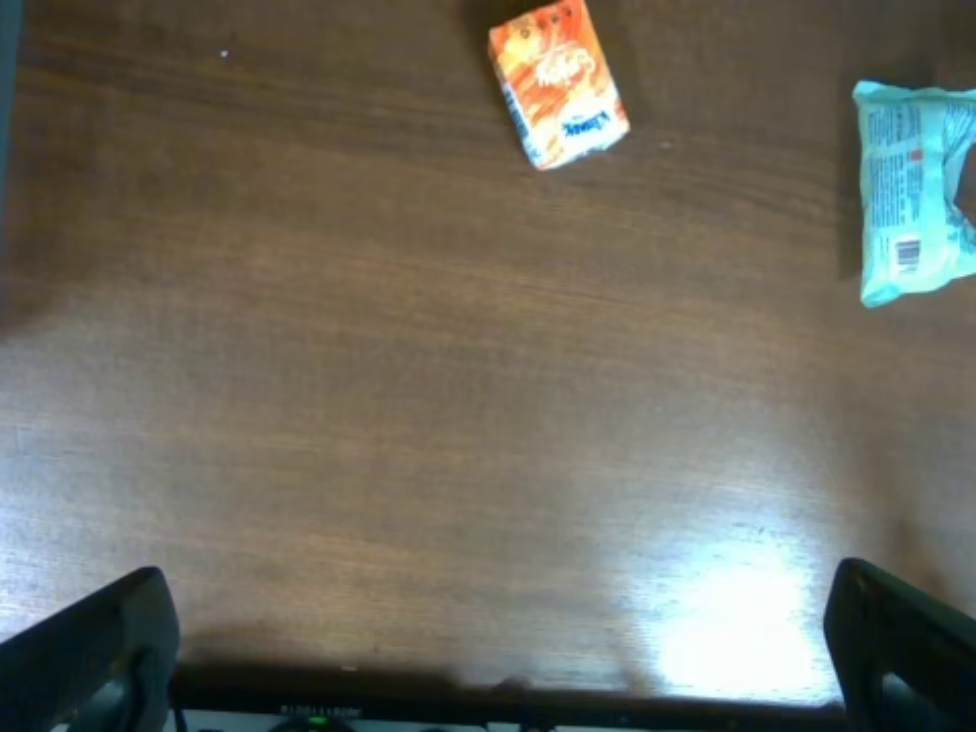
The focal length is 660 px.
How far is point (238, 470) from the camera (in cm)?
37.0
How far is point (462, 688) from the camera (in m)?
0.407
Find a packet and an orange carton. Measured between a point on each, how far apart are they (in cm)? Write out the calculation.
Packet: pixel (922, 125), depth ≈ 36.9 cm
Orange carton: pixel (547, 53), depth ≈ 33.9 cm
Difference in the image plane ≈ 21.5 cm
Depth difference = 36.9 - 33.9 = 3.0 cm
Total distance = √(difference in the image plane² + depth difference²) = √(21.5² + 3.0²) = 21.7 cm
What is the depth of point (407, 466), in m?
0.385
